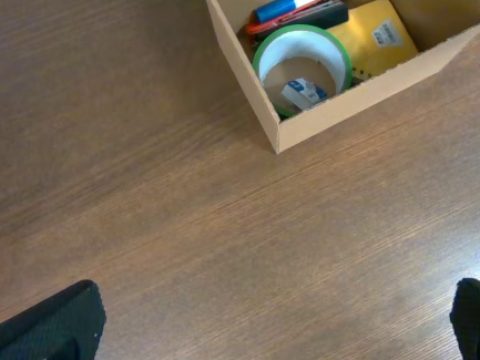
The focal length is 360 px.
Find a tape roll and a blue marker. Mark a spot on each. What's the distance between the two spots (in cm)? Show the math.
Tape roll: at (297, 41), depth ≈ 34.4 cm
Blue marker: at (285, 4), depth ≈ 34.6 cm
Difference in the image plane ≈ 3.8 cm
Depth difference = 34.6 − 34.4 = 0.2 cm
Total distance = √(difference in the image plane² + depth difference²) = √(3.8² + 0.2²) = 3.8 cm
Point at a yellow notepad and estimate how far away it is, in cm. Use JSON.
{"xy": [374, 37], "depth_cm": 36.0}
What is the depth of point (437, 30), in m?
0.34
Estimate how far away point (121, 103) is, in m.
0.37
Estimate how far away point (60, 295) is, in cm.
8.1
